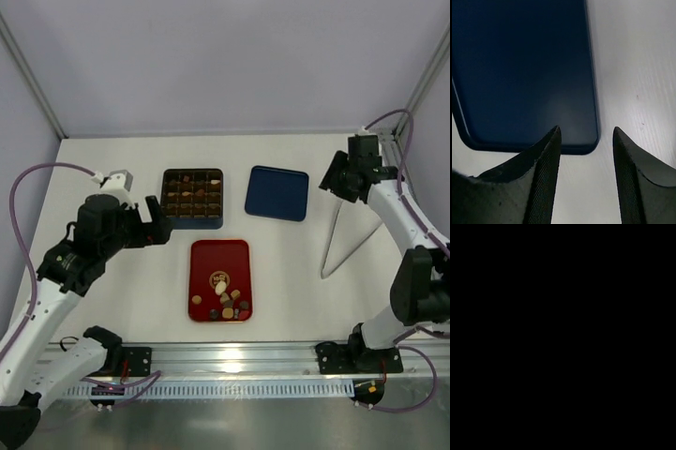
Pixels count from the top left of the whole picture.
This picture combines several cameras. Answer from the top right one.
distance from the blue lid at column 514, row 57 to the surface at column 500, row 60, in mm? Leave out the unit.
19
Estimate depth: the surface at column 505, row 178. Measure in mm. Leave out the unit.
69
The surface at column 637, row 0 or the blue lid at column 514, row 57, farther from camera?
blue lid at column 514, row 57
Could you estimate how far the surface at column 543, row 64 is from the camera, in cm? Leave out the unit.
24.7
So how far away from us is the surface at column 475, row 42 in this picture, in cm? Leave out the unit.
27.0
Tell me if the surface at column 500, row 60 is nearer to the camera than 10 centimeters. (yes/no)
no
